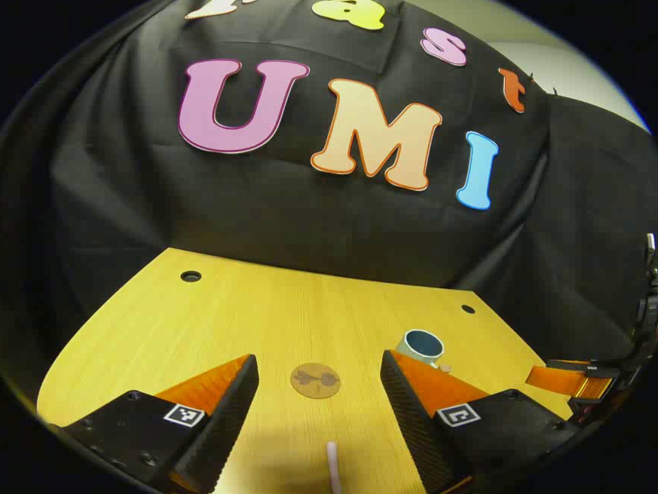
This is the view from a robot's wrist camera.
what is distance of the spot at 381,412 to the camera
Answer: 26.8 centimeters.
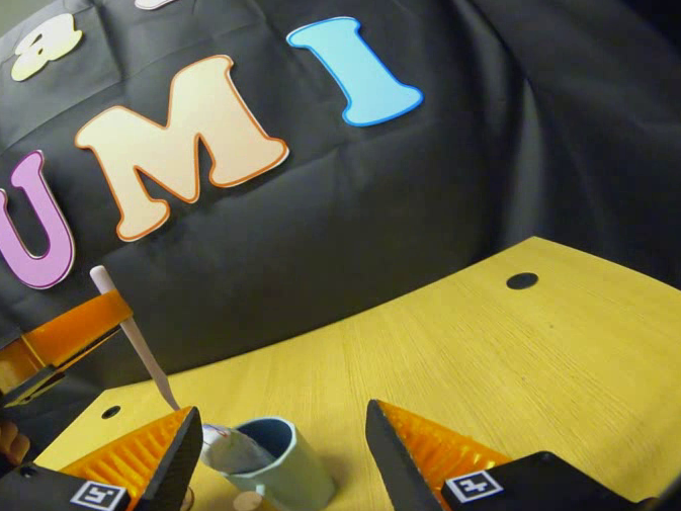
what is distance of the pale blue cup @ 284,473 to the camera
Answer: 17.7 centimeters.
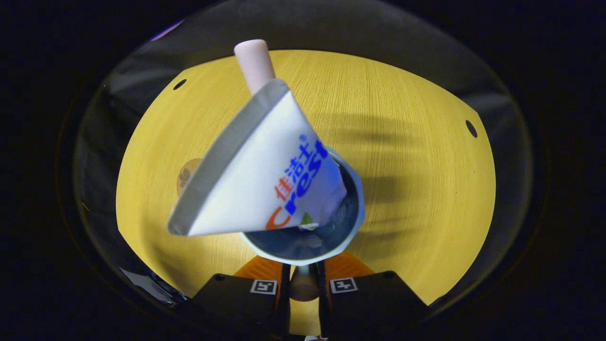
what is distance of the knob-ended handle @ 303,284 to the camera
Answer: 7.1 centimeters.
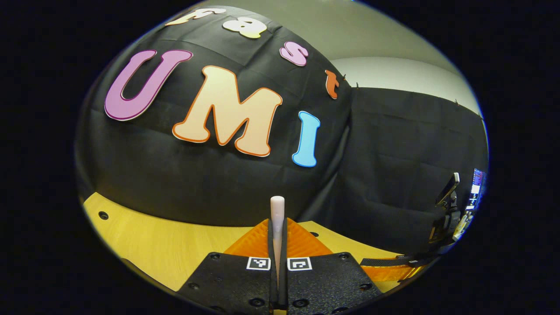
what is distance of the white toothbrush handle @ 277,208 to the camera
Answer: 12.2 centimeters.
